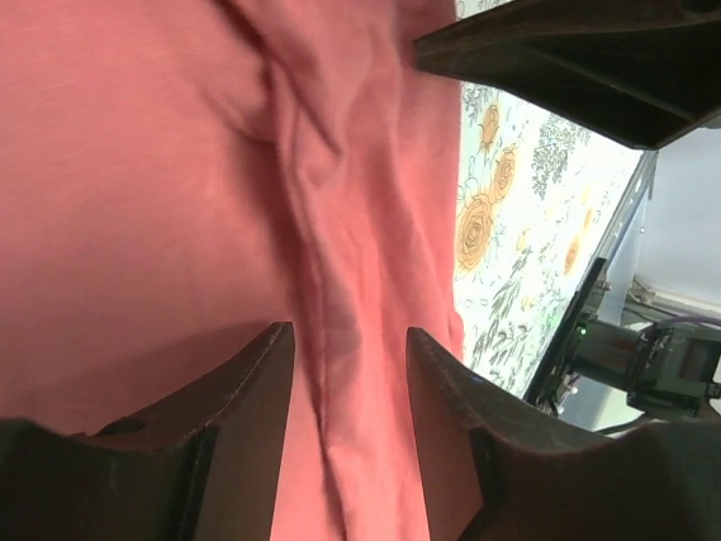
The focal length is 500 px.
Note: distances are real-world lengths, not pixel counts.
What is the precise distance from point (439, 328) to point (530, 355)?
0.26 m

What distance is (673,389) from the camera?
43.7 centimetres

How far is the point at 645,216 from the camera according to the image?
0.72 meters

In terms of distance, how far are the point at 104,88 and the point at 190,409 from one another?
67 mm

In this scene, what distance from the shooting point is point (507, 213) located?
30.3cm

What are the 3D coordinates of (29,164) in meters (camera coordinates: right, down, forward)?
(-0.063, -0.020, 0.092)

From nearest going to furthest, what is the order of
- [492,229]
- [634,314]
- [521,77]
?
[521,77] → [492,229] → [634,314]

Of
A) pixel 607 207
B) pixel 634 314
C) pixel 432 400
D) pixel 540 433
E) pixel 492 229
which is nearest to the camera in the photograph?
pixel 540 433

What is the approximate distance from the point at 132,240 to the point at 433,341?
0.08 meters

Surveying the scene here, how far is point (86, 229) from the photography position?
104 mm

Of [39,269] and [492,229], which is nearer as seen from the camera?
[39,269]

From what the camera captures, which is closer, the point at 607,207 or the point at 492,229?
the point at 492,229

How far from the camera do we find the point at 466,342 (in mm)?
306

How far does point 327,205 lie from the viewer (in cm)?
14.0

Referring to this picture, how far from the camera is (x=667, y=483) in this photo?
0.03 meters

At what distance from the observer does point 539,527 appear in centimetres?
5.1

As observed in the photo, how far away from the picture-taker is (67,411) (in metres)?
0.11

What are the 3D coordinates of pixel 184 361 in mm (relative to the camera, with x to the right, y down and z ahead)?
(-48, 25, 133)

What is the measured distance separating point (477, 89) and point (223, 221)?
0.15m

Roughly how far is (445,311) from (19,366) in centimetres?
14.4

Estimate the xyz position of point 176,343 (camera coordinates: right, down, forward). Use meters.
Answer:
(-0.049, 0.019, 0.130)

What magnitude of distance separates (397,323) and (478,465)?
0.13m

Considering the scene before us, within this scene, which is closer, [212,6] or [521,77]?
[212,6]
